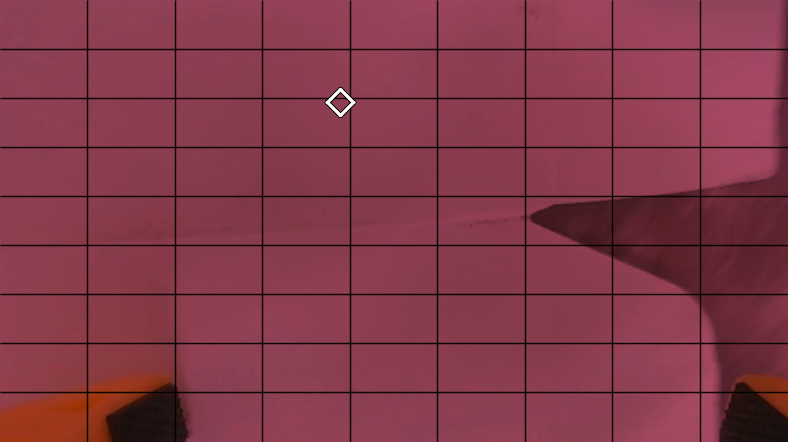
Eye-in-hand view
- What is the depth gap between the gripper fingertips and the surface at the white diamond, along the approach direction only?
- About 26 mm.
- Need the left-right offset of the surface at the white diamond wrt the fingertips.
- Left by 19 mm.
